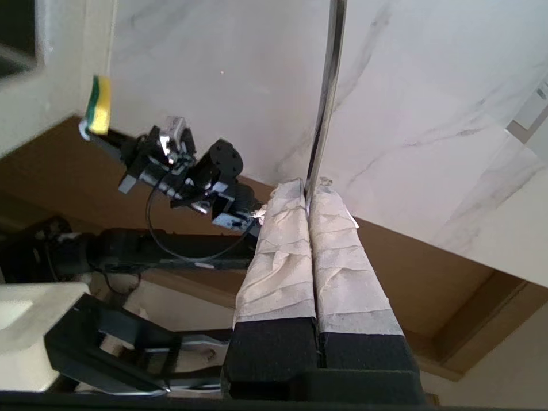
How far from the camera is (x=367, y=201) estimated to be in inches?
31.05

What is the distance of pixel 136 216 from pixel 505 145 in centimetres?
130.9

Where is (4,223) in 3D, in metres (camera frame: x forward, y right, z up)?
(1.395, -1.027, -0.070)

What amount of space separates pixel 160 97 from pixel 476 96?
577mm

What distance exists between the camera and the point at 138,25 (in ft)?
2.156

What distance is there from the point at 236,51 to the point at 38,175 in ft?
3.923

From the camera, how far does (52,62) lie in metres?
0.579

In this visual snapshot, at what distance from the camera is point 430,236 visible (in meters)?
0.819

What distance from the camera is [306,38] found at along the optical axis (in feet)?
2.113

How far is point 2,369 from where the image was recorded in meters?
0.353

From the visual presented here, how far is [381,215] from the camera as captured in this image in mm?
802

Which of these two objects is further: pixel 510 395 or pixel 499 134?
pixel 510 395

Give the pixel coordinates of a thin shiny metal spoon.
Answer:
(328, 91)

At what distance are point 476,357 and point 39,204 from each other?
198.6 cm

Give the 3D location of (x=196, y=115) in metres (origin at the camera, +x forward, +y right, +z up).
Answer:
(0.727, -0.150, 0.174)

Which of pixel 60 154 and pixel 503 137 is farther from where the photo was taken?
pixel 60 154

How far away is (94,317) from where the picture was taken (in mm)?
434
